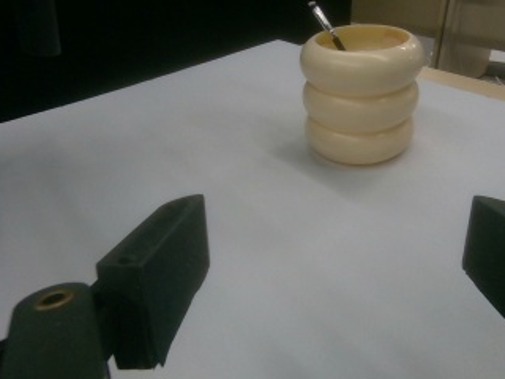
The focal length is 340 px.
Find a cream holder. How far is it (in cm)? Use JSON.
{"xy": [362, 87], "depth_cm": 26.0}
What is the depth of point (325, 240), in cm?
24.4
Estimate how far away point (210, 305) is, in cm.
20.9
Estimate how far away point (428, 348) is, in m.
0.18
